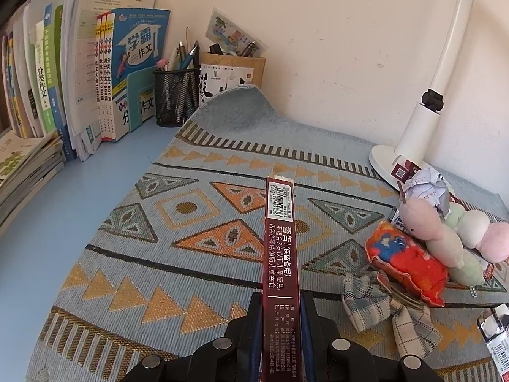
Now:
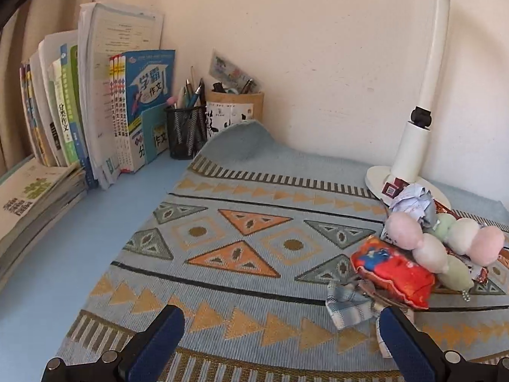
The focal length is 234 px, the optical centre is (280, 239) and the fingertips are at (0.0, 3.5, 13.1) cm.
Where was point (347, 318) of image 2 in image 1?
[367, 318]
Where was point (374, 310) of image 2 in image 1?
[391, 307]
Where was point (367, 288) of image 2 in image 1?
[384, 282]
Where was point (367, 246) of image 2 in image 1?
[380, 232]
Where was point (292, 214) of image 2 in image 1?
[295, 190]
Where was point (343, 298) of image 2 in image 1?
[360, 293]
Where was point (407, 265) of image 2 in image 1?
[424, 257]
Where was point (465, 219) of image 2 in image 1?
[476, 211]
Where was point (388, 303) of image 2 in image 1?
[406, 299]
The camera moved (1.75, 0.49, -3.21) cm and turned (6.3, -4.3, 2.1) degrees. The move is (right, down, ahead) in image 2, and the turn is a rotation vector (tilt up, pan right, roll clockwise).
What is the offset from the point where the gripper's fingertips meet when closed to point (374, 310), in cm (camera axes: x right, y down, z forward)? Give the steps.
Same point in image 1: (391, 307)
Lens distortion: too large to triangulate
Depth by eye ≈ 16.8 cm
Right of the camera ≈ 7.4 cm
Down from the camera ≈ 5.6 cm
From the fingertips = (right, down, depth) − fingertips = (7.4, 5.6, 16.8) − (0.0, 3.5, 13.1) = (7.4, 2.1, 3.7) cm
Would the fingertips close on that exact spot? no
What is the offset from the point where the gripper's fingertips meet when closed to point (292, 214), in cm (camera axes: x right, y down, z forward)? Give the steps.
Same point in image 1: (295, 190)
Lens distortion: small
With the camera's turn undone = (295, 190) rotated by (-6.3, 4.3, -2.1) degrees = (311, 215)
Parallax in x = 311 − 292 = 19 px
Pixels from centre = 311 − 280 = 31 px
Depth = (focal length × move right − pixels from centre × move ahead) / parallax = (234 × 1.75 − 31 × (-3.21)) / 19 = (409.5 − (-99.51)) / 19 = 509.01 / 19 = 26.8 cm
Right of the camera = (x − centre x) × depth / focal length = (292 − 280) × 26.8 / 234 = 1.4 cm
Down from the camera = (y − centre y) × depth / focal length = (214 − 239) × 26.8 / 234 = -2.9 cm
From the fingertips = (right, down, depth) − fingertips = (1.4, -2.9, 26.8) − (0.0, 3.5, 13.1) = (1.4, -6.4, 13.7) cm
Would the fingertips close on that exact spot? no
